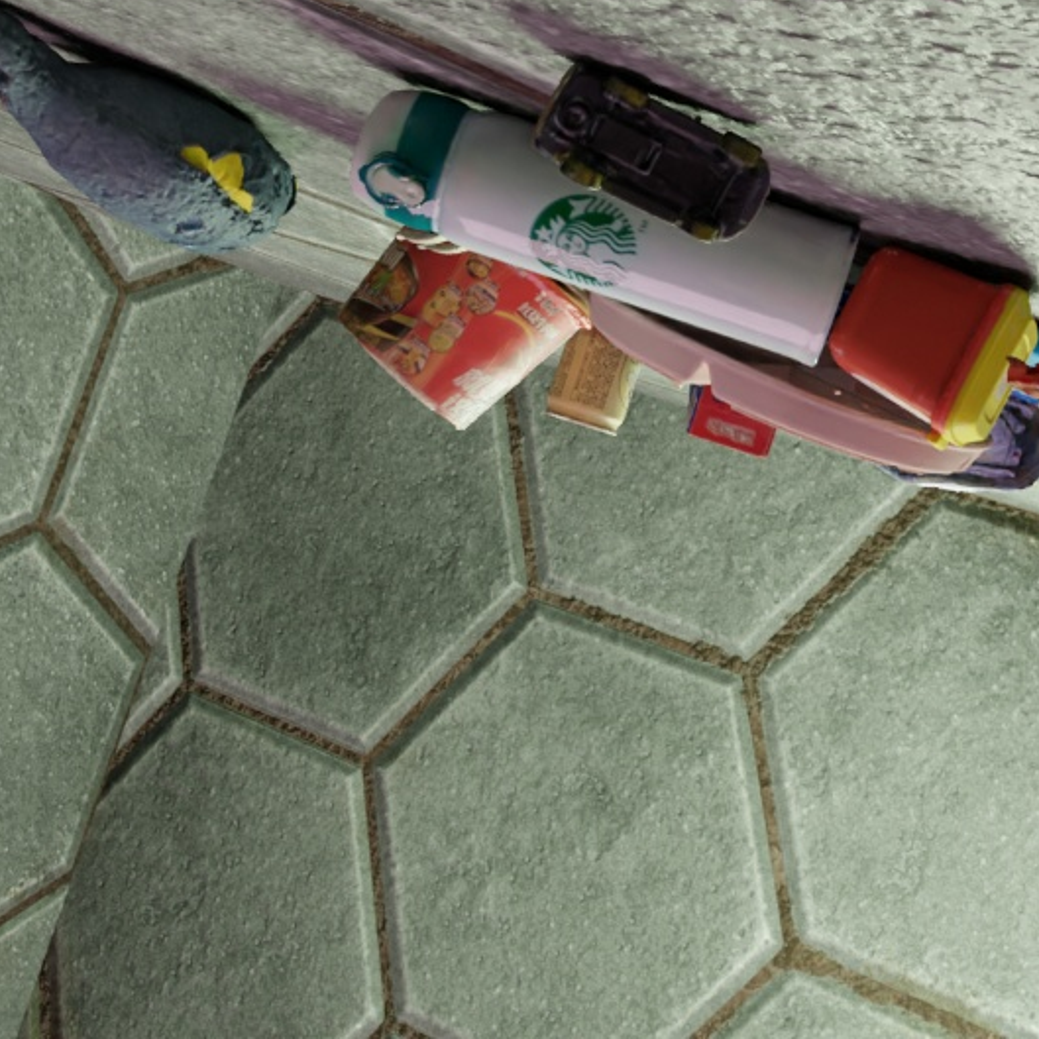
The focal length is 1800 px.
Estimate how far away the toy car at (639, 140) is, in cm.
67.5
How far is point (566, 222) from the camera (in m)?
0.776
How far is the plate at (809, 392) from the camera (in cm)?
95.3
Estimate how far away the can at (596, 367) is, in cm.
132.0
